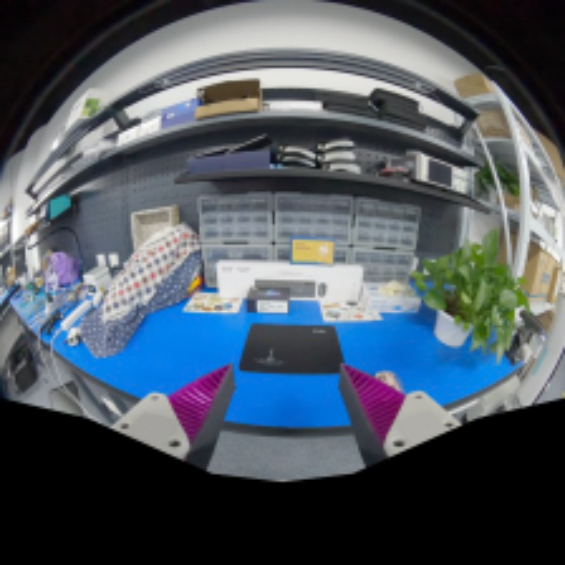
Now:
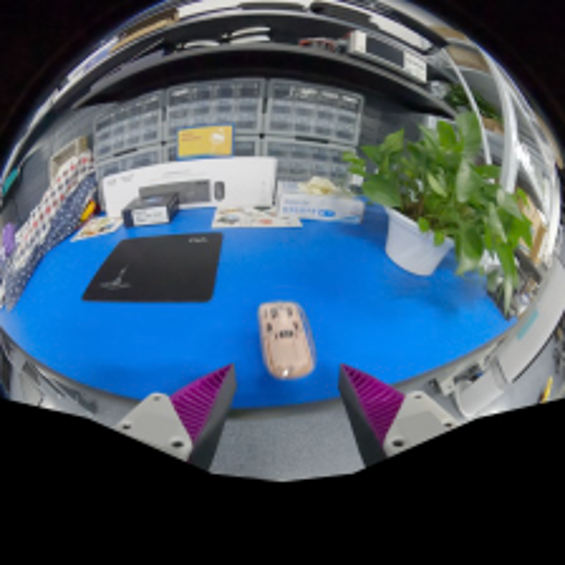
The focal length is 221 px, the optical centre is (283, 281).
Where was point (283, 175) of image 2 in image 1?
[365, 276]
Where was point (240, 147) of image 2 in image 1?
[336, 255]
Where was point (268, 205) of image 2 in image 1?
[356, 301]
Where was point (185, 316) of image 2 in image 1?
[332, 382]
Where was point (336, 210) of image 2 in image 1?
[403, 305]
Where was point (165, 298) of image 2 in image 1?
[315, 372]
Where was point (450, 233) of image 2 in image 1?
[472, 323]
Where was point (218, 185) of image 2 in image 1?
[321, 285]
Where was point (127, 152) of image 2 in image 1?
[237, 243]
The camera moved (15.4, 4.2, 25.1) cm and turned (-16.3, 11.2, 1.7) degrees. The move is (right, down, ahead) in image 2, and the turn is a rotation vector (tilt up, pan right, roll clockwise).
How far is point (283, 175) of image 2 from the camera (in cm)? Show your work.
Same point in image 1: (365, 276)
Lens distortion: too large to triangulate
Estimated depth ≈ 60.9 cm
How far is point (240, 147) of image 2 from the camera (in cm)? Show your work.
Same point in image 1: (336, 255)
Lens distortion: too large to triangulate
Estimated depth ≈ 52.8 cm
